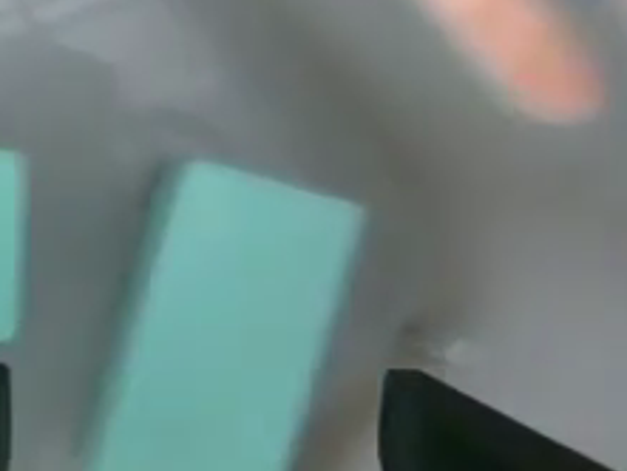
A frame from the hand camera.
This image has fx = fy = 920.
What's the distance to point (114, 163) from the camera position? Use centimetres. 17.3
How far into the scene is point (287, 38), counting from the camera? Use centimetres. 18.2
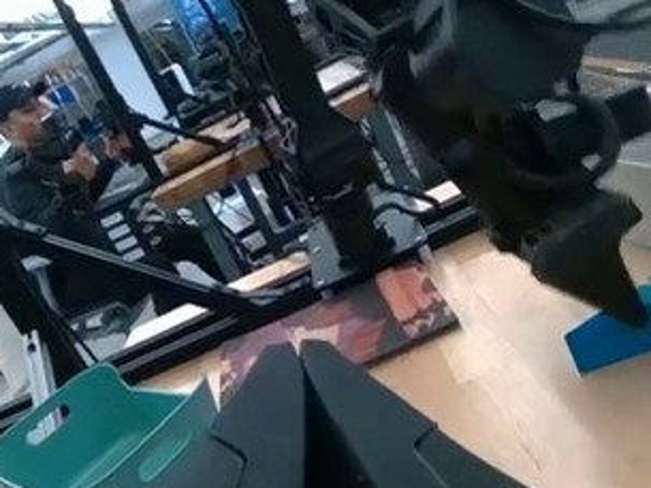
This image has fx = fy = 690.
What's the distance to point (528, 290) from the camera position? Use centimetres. 57.3
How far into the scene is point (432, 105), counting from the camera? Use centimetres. 39.5
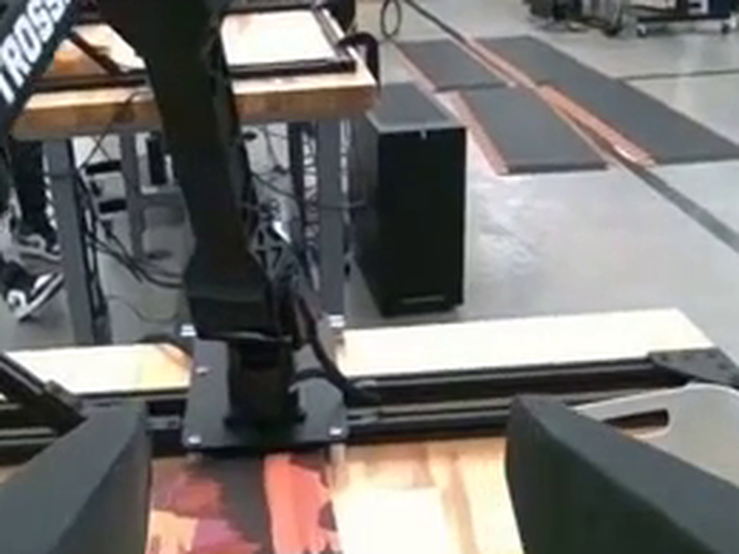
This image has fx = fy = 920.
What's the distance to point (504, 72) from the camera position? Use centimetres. 520.8
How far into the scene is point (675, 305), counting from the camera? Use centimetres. 279.0
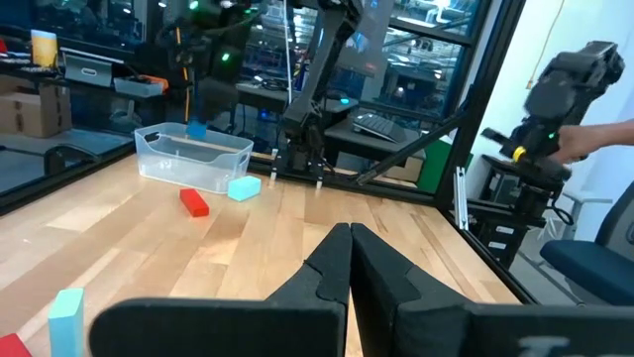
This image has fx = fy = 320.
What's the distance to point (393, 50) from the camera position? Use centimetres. 334.4
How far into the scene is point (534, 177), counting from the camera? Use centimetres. 76.3
